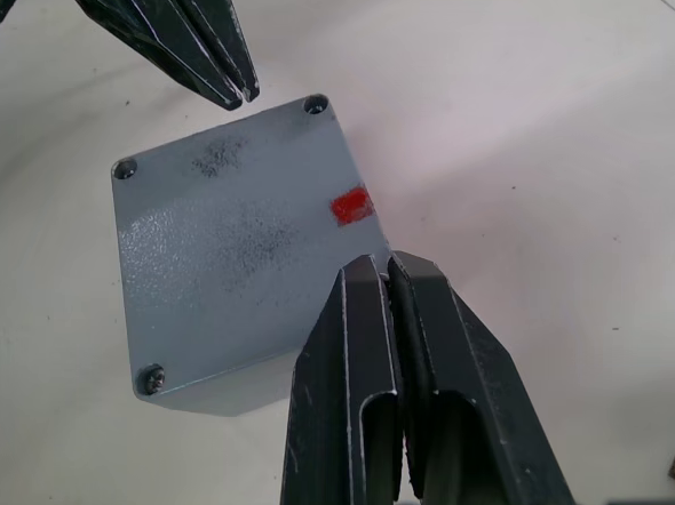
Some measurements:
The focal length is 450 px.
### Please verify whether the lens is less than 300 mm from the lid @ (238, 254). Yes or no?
Yes.

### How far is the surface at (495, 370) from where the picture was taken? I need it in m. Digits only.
0.063

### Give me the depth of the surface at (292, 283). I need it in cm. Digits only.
11.1

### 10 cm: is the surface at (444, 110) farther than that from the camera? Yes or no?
Yes.

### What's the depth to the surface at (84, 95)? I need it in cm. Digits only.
24.3

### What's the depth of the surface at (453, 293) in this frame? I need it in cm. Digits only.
7.6

